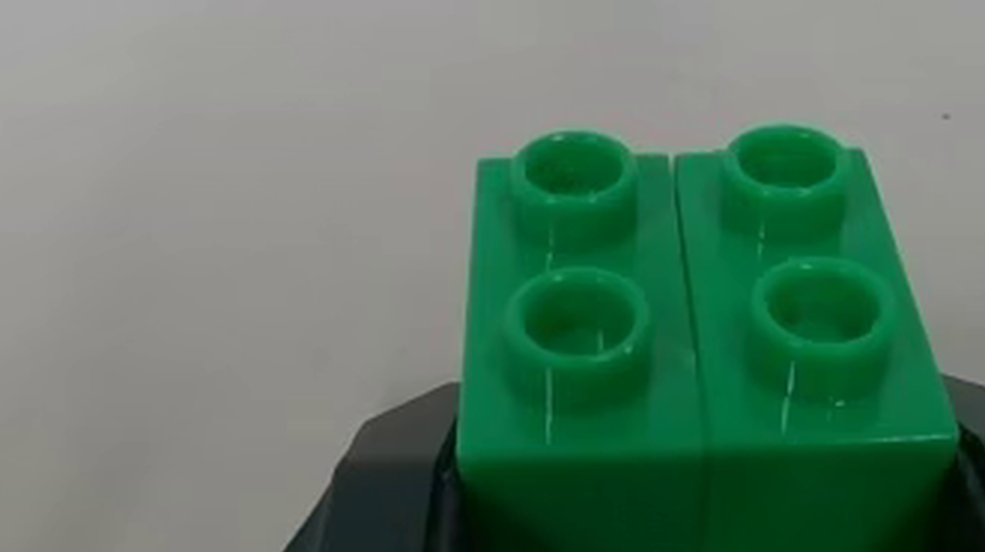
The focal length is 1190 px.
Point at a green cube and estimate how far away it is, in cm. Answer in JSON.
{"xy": [685, 410], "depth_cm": 7.6}
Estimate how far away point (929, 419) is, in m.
0.075
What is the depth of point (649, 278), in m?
0.086
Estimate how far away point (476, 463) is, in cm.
7.5
